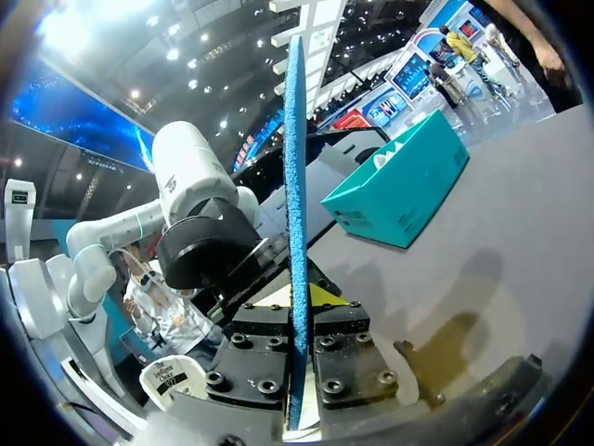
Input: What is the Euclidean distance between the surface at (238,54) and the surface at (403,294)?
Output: 588.3 cm
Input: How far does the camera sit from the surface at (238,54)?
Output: 374.9 cm
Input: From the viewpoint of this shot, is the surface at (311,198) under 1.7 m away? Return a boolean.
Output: false
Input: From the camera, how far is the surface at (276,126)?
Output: 610.1 cm
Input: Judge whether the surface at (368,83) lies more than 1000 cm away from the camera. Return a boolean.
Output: false
